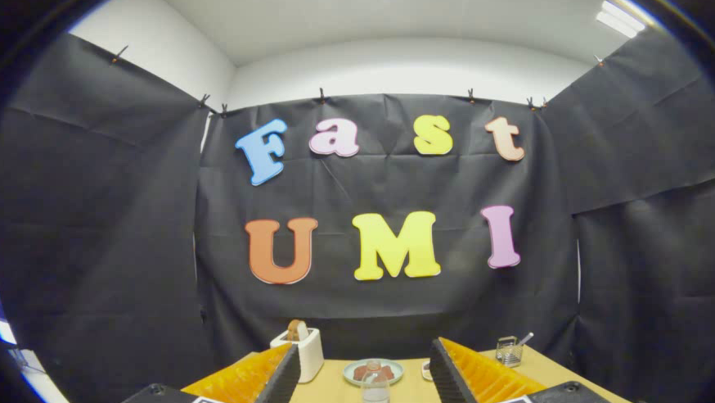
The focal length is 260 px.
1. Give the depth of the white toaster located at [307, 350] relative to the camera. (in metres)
around 0.683m
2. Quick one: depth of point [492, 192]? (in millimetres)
around 1076mm
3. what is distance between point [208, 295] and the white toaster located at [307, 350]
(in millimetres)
around 606mm
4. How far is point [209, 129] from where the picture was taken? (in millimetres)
around 1238mm
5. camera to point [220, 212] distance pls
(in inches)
around 42.9in
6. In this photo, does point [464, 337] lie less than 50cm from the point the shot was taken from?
no
